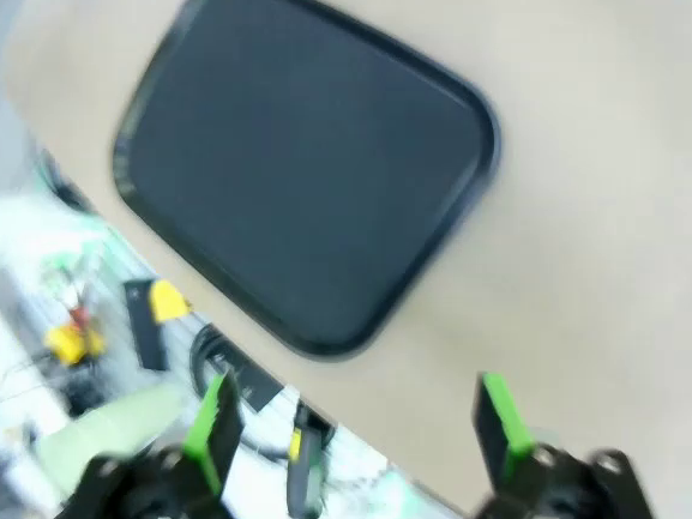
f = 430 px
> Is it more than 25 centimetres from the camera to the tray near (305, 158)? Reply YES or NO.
YES
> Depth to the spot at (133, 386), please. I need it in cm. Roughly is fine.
68
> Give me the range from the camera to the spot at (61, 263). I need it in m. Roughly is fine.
0.64
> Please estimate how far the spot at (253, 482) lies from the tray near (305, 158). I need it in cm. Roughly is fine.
53
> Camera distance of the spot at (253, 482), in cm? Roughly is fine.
63
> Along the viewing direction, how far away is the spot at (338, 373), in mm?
376
